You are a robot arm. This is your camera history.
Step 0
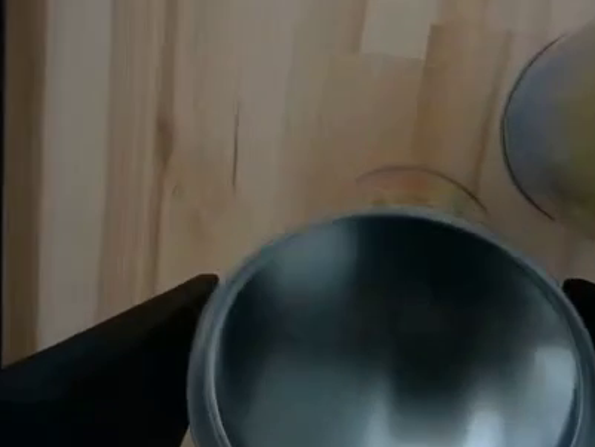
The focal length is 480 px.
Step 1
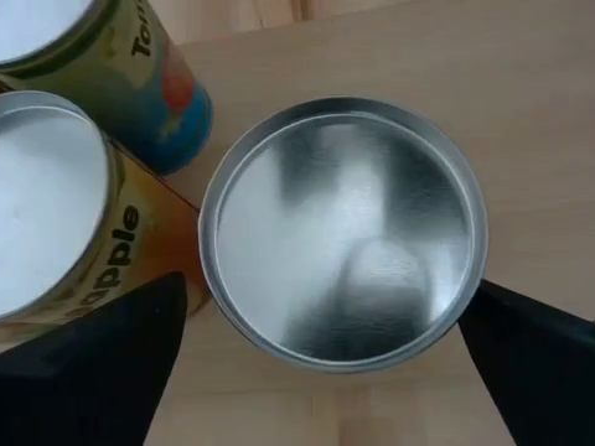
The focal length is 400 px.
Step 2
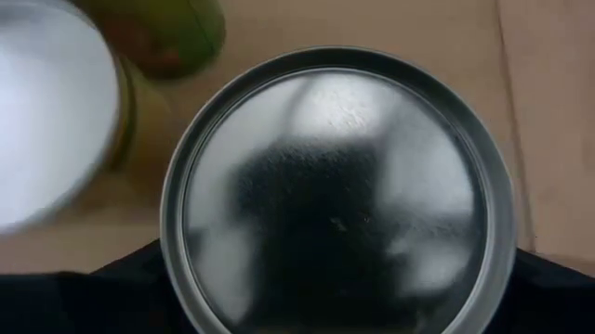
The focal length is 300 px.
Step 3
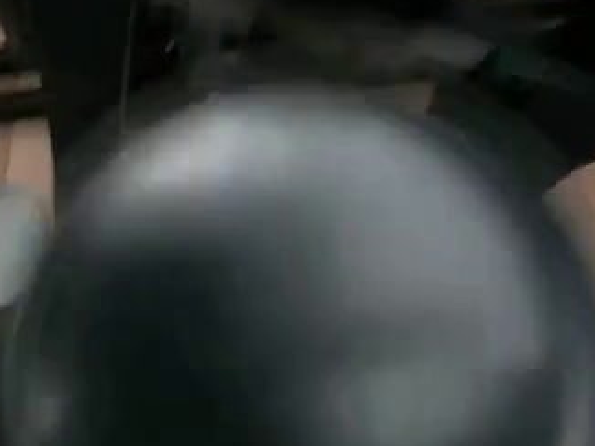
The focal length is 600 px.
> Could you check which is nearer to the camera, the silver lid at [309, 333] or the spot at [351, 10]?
The silver lid at [309, 333] sits closer.
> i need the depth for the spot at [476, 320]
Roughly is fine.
It's roughly 0.08 m from the lens.
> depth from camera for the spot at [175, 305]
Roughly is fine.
About 0.07 m from the camera.
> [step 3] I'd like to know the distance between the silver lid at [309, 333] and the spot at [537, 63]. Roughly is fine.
My estimate is 0.10 m.
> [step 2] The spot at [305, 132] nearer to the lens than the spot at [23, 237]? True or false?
true
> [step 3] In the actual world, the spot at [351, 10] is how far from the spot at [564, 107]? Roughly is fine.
Estimated: 0.05 m.
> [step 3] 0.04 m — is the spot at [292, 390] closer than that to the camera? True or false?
false
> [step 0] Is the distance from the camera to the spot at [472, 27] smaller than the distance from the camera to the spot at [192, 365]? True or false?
false
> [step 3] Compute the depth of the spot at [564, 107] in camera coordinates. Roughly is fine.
It's roughly 0.13 m from the lens.
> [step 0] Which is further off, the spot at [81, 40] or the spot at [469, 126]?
the spot at [81, 40]
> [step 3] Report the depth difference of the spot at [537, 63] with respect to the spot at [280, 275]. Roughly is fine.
0.07 m more distance.
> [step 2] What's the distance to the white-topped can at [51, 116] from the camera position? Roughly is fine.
About 0.08 m.
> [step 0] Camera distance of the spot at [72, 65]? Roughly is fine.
That's 0.18 m.
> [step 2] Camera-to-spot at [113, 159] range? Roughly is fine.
I'd say 0.08 m.
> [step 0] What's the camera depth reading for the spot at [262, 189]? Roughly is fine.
About 0.17 m from the camera.
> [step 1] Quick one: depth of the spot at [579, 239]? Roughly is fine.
0.18 m or so.
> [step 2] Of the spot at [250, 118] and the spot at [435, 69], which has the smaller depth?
The spot at [250, 118] is in front.
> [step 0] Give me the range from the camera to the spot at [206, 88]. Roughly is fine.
Close to 0.17 m.
